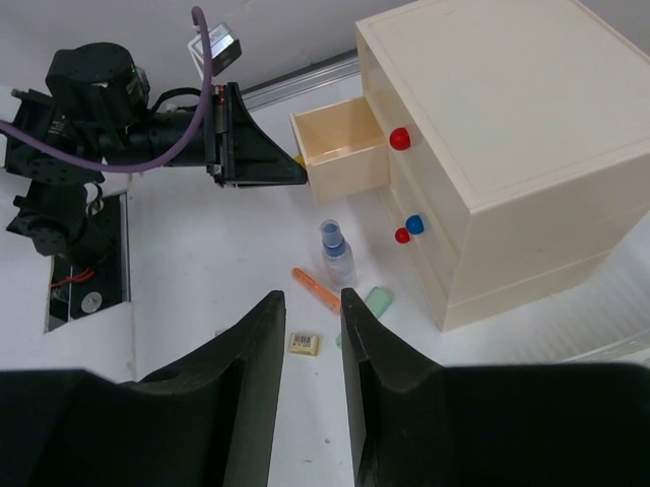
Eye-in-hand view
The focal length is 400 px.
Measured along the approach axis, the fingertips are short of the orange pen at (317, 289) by 189 millimeters.
